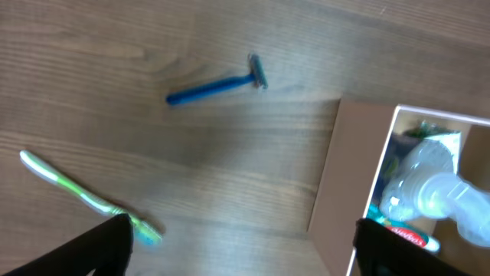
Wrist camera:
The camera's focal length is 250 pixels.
(1) Should the hand be moved left or right to match up with the box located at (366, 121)? Return JSON.
Solution: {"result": "right"}
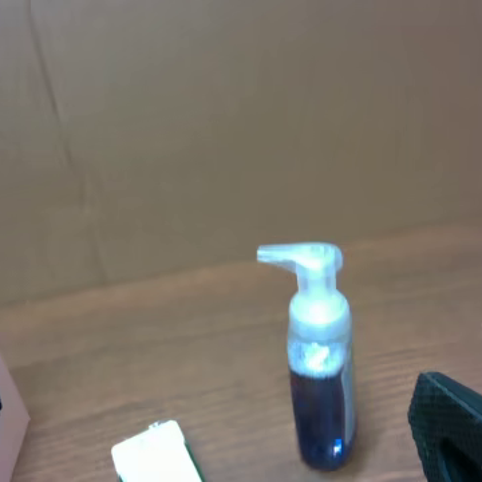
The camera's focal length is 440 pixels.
(2) Should the hand be moved left or right to match up with the bottle? Return JSON.
Solution: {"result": "right"}
